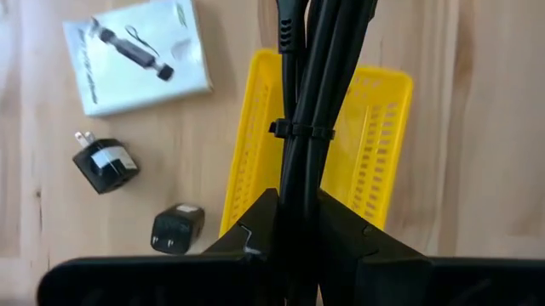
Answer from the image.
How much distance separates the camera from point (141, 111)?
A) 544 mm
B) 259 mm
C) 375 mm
B) 259 mm
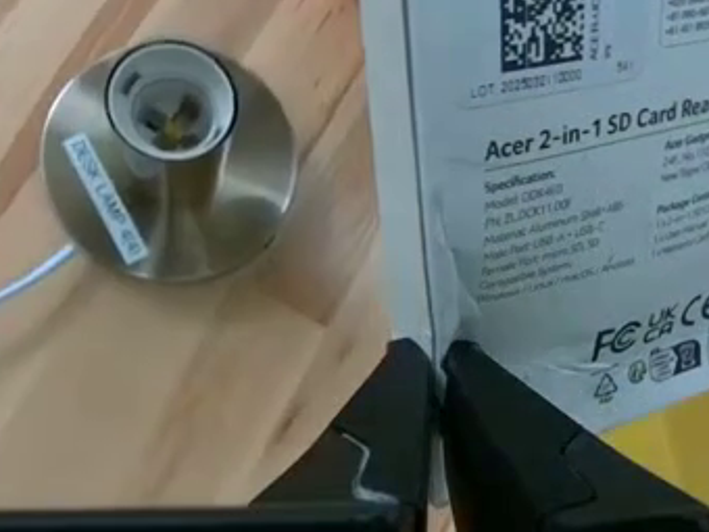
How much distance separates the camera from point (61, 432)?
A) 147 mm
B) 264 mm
B) 264 mm
